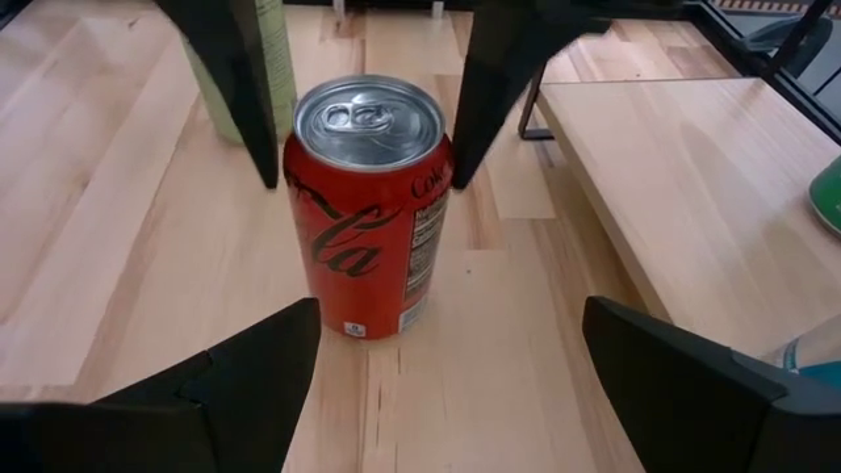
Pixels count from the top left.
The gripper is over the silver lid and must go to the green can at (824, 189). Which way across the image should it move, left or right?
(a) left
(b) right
(b)
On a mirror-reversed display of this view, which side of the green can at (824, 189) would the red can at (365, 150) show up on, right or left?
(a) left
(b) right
(b)
